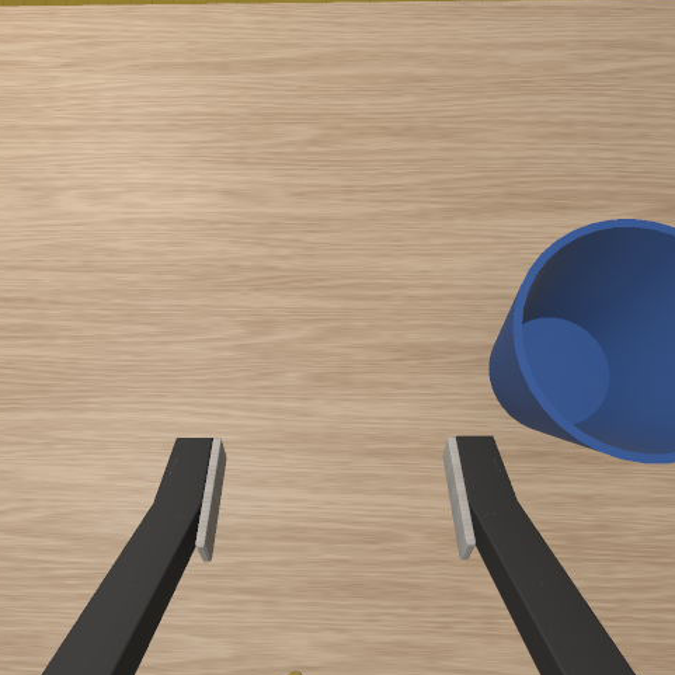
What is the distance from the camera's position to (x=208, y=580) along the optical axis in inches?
9.47

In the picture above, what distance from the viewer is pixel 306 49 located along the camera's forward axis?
0.30 meters

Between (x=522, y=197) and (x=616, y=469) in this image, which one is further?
(x=522, y=197)

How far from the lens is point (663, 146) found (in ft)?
0.92

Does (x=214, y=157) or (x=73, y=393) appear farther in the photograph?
(x=214, y=157)

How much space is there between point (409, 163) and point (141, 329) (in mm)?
162

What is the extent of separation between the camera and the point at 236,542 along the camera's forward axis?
0.800ft

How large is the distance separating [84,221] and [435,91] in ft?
0.65

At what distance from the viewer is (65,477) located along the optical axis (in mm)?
251

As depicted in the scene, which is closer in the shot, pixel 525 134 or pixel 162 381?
pixel 162 381

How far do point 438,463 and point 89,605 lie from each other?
0.17 meters

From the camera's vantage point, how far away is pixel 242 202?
27.9 cm

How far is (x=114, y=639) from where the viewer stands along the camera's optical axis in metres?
0.11

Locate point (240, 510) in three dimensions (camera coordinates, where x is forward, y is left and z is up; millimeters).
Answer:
(247, 44, -79)

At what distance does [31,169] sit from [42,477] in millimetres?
162

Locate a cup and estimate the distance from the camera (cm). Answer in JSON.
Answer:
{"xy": [618, 343], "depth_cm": 24.3}

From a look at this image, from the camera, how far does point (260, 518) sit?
0.806 feet

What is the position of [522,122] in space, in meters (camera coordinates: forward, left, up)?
(0.286, -0.098, 0.114)
